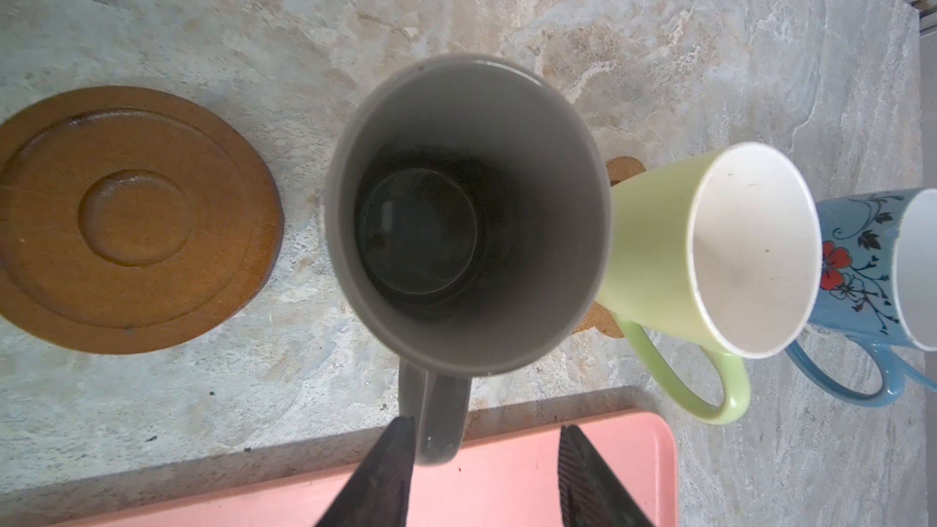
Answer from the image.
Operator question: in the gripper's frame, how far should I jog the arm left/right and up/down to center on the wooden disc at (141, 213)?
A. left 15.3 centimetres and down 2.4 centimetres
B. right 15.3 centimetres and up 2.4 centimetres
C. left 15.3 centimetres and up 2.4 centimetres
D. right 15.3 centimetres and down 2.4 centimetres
C
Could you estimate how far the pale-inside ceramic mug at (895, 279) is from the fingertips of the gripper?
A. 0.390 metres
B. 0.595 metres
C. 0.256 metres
C
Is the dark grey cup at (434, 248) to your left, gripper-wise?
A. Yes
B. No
A
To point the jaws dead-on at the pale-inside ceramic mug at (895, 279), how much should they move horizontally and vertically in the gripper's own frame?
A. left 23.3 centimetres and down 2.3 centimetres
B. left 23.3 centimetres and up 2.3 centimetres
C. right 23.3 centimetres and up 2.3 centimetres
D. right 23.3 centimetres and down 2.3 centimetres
D
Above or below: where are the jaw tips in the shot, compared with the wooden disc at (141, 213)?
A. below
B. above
A
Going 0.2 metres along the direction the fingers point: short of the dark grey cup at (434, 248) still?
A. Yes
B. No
B
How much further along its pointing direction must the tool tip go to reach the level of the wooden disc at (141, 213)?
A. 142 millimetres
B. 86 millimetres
B
